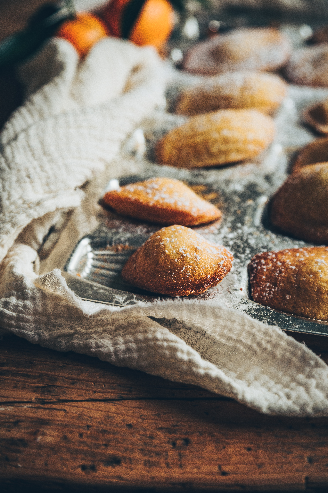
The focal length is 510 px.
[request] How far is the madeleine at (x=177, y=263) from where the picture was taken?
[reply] The madeleine at (x=177, y=263) sits about 10.5 inches away.
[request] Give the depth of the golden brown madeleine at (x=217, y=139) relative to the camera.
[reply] Depth: 13.5 inches.
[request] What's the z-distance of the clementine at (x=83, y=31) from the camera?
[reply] It's 17.0 inches away.
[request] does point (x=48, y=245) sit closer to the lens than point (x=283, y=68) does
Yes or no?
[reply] Yes
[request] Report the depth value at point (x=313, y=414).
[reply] It's about 9.1 inches away.
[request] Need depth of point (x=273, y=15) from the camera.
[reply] Depth: 20.9 inches.
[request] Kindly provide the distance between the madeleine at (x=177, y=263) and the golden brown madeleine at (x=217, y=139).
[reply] Just about 4.5 inches.
